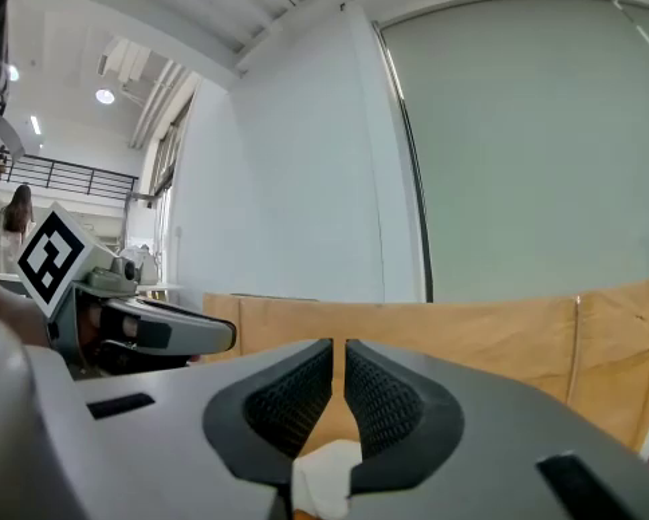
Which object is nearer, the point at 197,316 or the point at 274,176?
the point at 197,316

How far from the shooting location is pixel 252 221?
41.37 inches

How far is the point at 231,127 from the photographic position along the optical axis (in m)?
1.285

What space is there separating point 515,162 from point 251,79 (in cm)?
179.6

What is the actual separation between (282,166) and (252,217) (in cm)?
31.3

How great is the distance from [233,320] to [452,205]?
3.635 ft

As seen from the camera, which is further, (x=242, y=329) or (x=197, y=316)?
(x=242, y=329)

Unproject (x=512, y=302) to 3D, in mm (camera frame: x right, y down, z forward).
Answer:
(464, 114, 384)

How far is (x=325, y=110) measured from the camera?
2.628ft

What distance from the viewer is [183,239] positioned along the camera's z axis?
168.8 centimetres

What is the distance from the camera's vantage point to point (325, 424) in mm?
668

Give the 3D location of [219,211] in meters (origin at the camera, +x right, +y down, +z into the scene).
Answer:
(-0.717, -0.323, 1.280)

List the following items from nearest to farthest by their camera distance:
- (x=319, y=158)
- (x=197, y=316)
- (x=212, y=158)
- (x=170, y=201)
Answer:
1. (x=197, y=316)
2. (x=319, y=158)
3. (x=212, y=158)
4. (x=170, y=201)

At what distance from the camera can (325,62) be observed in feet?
2.666

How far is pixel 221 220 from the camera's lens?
124.9 centimetres

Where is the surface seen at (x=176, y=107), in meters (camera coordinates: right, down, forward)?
(-3.657, -3.568, 3.564)

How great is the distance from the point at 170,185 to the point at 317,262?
3971 millimetres

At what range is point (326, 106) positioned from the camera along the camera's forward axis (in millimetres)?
798

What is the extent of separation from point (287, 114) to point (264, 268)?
32.74 inches

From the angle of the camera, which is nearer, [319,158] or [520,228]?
[520,228]

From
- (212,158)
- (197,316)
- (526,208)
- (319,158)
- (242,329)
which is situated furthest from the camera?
(212,158)

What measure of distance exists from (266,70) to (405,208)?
4.900 ft

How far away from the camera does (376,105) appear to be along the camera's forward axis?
63.1 cm
